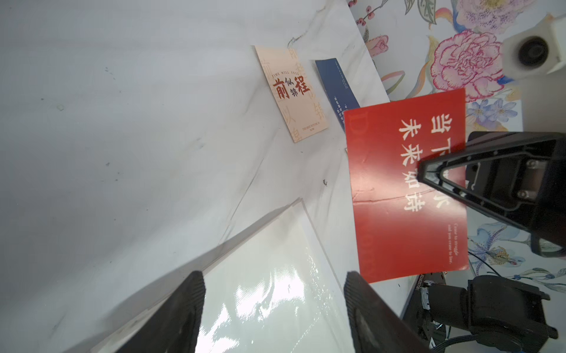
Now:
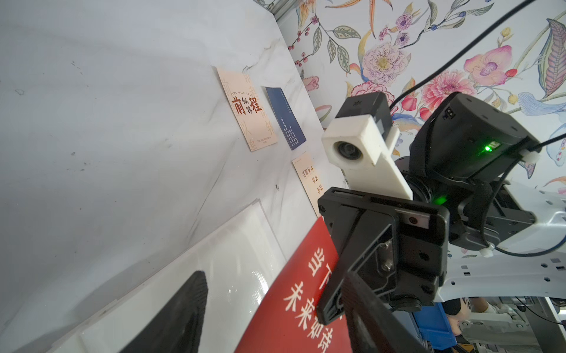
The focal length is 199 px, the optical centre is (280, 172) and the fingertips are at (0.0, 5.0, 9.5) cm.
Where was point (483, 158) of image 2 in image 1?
out of view
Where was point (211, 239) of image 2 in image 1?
[244, 245]
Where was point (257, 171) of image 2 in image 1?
[301, 165]
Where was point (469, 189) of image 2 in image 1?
out of view
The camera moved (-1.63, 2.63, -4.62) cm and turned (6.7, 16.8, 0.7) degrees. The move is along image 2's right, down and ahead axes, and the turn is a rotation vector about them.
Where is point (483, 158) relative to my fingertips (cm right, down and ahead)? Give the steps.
In image 1: out of view, so can't triangulate
Depth by eye ≈ 15.2 cm
Right of the camera = (x − centre x) × depth ÷ focal length = (483 − 280) × 15.2 ÷ 199 = 15.5 cm
Down from the camera = (y − centre y) × depth ÷ focal length = (158 − 172) × 15.2 ÷ 199 = -1.1 cm
From the fingertips = (right, down, depth) − fingertips = (15.5, -1.1, 15.2) − (0.0, 5.0, 9.5) = (15.5, -6.1, 5.7) cm
If I closed now, would that point be between the fingertips? no
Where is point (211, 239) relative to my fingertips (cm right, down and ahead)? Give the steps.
In image 1: (244, 245)
Lens distortion: small
Corrected for the turn = (244, 245) rotated by (-6.7, -16.8, -0.7) degrees = (175, 284)
Shift in y = 284 − 239 = 45 px
Pixels from centre = 284 − 172 = 112 px
Depth = (focal length × move down − pixels from centre × move ahead) ÷ shift = (199 × 2.63 − 112 × (-4.62)) ÷ 45 = (523.37 − (-517.44)) ÷ 45 = 1040.81 ÷ 45 = 23.1 cm
Right of the camera ≈ -8.1 cm
Down from the camera ≈ 7.4 cm
From the fingertips = (right, down, depth) − fingertips = (-8.1, 7.4, 23.1) − (0.0, 5.0, 9.5) = (-8.1, 2.4, 13.6) cm
If I closed now, would that point be between the fingertips? no
